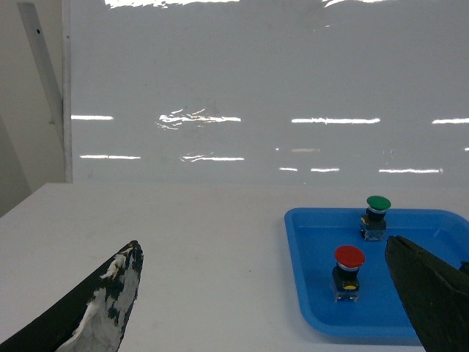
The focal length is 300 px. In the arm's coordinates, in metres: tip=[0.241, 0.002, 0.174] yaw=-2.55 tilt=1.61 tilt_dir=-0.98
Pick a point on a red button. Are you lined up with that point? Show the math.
Red button: at (350, 257)
Going straight down, the gripper lands: below the picture
Error right in the picture ≈ 0.136 m
Error up in the picture ≈ 0.216 m
Picture right, in the arm's axes = (cos(yaw), sin(yaw)) = (cos(-2.55), sin(-2.55)) = (-0.830, -0.558)
Picture up, in the arm's axes = (-sin(yaw), cos(yaw)) = (0.558, -0.830)
Move = error right · picture right + error up · picture up = 0.136 · (-0.830, -0.558) + 0.216 · (0.558, -0.830) = (0.008, -0.255) m
Target = tip + move = (0.241, 0.002) + (0.008, -0.255) = (0.249, -0.253) m
Distance to move = √(0.008² + (-0.255)²) = 0.255 m
Lined up (within 0.02 m)? 0.255 ≥ 0.02, so no
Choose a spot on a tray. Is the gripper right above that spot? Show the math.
Tray: at (301, 292)
Going straight down, the gripper lands: below the picture
Error right in the picture ≈ 0.074 m
Error up in the picture ≈ 0.197 m
Picture right, in the arm's axes = (cos(yaw), sin(yaw)) = (cos(-2.55), sin(-2.55)) = (-0.830, -0.558)
Picture up, in the arm's axes = (-sin(yaw), cos(yaw)) = (0.558, -0.830)
Move = error right · picture right + error up · picture up = 0.074 · (-0.830, -0.558) + 0.197 · (0.558, -0.830) = (0.049, -0.205) m
Target = tip + move = (0.241, 0.002) + (0.049, -0.205) = (0.290, -0.203) m
Distance to move = √(0.049² + (-0.205)²) = 0.211 m
Lined up (within 0.02 m)? 0.211 ≥ 0.02, so no
